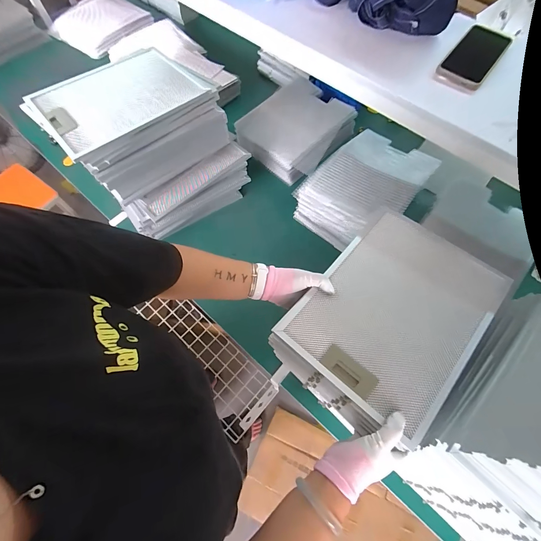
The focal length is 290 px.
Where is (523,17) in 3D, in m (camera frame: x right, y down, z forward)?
(0.831, -0.830, 0.945)

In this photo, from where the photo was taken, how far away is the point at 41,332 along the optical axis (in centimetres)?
21.1

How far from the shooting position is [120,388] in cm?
25.0

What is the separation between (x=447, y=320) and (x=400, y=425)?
19.3 cm

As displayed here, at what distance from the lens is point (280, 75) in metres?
1.145

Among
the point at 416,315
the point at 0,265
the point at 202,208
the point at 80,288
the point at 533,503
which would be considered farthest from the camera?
the point at 202,208

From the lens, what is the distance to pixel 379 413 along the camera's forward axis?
415mm

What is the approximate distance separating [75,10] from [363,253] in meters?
1.760

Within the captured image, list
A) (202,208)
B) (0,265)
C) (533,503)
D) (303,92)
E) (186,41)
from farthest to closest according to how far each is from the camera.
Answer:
(186,41)
(303,92)
(202,208)
(533,503)
(0,265)

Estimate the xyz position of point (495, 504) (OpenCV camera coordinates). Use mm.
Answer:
(308, 320, 394)

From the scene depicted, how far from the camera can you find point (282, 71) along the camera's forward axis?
1.135 m

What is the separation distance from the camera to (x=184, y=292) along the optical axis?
0.474m

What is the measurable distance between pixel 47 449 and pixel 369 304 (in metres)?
0.461

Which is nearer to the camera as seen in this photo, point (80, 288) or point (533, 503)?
point (80, 288)

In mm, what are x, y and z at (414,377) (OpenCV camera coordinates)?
(222, 164, 443)

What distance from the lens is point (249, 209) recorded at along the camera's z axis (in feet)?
3.290

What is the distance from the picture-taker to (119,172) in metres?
0.657

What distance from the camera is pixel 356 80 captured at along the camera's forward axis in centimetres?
51.3

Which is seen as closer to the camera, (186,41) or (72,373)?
(72,373)

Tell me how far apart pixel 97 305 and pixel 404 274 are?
0.476 metres

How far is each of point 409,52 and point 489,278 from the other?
1.408ft

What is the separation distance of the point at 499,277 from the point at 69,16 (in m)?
1.980

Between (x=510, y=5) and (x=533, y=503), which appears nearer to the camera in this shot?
(x=533, y=503)
